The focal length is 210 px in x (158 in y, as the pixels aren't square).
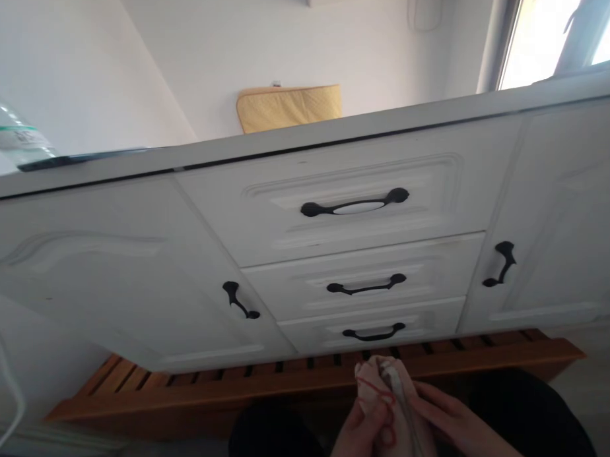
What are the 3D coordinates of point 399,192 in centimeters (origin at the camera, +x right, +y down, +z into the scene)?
(11.7, -5.9, 24.4)

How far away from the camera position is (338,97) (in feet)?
5.796

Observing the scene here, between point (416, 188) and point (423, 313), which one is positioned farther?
point (423, 313)

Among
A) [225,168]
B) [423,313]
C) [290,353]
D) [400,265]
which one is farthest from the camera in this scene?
[290,353]

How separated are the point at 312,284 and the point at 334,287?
4.0cm

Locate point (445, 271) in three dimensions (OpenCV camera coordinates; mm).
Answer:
(253, 103, 353)

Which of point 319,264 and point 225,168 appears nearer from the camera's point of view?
point 225,168

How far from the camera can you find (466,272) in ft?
1.171

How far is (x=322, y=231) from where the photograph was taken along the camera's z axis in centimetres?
29.0

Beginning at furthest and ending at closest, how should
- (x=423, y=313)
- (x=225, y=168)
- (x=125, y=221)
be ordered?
1. (x=423, y=313)
2. (x=125, y=221)
3. (x=225, y=168)

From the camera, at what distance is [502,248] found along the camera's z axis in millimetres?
313

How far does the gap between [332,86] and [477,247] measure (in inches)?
83.90

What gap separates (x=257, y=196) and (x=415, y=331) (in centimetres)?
55.9

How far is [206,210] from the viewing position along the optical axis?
0.275 m

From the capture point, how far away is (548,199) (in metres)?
0.266

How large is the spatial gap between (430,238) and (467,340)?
1.768 feet

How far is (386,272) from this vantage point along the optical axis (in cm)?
35.1

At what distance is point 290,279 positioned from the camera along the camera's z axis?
1.194 feet

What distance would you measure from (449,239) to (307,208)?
234 mm

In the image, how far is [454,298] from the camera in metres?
0.406

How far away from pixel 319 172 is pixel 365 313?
0.398 m

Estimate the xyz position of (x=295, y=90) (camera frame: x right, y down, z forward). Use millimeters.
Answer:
(-78, -1542, 1693)

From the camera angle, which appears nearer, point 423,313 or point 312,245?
point 312,245
